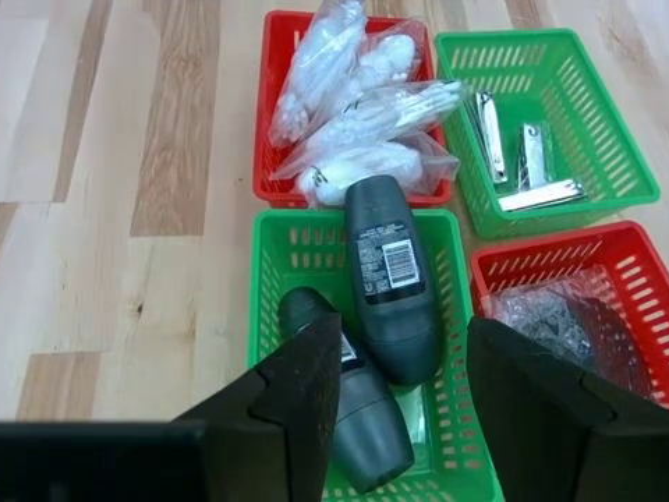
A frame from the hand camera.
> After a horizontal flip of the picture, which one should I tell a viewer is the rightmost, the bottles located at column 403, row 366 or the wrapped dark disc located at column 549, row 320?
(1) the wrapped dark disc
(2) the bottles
2
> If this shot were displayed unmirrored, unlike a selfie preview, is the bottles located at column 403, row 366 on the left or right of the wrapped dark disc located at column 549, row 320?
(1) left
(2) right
1
